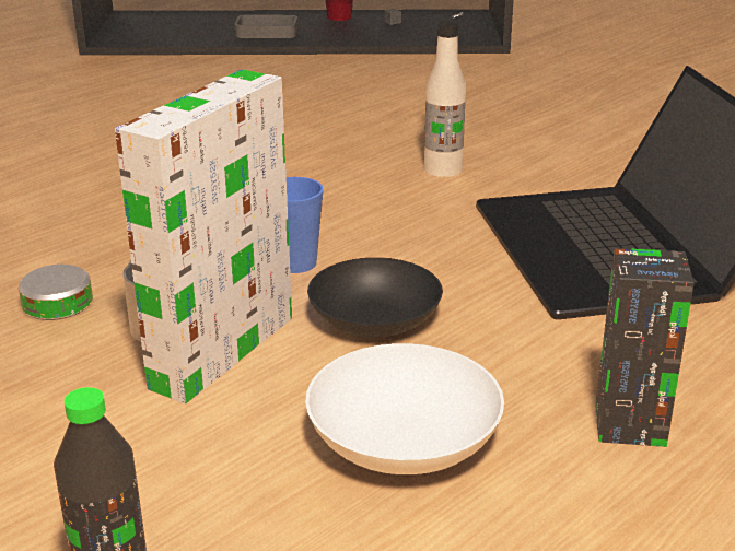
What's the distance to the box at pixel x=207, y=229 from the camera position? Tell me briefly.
The box at pixel x=207, y=229 sits about 1.104m away.
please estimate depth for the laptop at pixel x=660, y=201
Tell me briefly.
Around 1.493m.
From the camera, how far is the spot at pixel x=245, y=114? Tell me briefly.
I'd say 1.113m.
